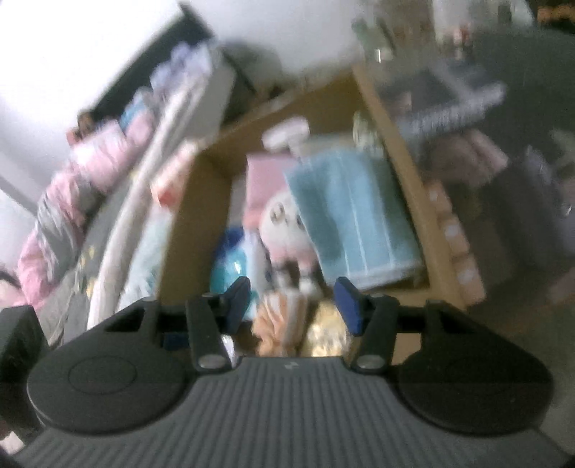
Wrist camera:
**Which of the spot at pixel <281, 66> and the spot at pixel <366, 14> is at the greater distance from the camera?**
spot at pixel <281, 66>

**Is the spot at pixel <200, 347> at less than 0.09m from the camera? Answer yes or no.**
Yes

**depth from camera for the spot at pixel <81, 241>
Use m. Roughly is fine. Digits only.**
1.0

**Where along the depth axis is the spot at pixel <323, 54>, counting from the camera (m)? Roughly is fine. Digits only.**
1.7

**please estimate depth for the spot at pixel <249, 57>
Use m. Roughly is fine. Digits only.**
1.7

